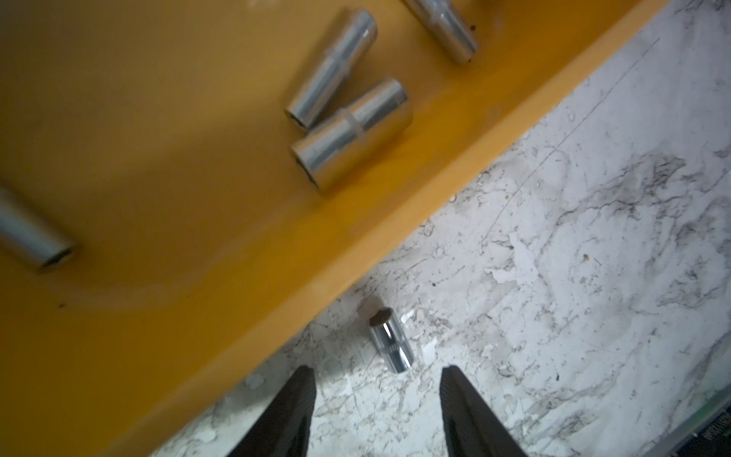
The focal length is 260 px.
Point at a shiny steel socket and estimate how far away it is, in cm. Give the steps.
Location: (364, 124)
Edge pixels: (304, 170), (406, 93)
Span in the image = √((406 - 304)² + (170 - 93)²) = 128 px
Physical span ≈ 4.4 cm
Distance from the camera = focal length · physical span / span in the image = 260 · 4.4 / 128 = 8.9 cm
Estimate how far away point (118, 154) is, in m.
0.080
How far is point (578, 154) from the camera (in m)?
0.148
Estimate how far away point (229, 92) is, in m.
0.088
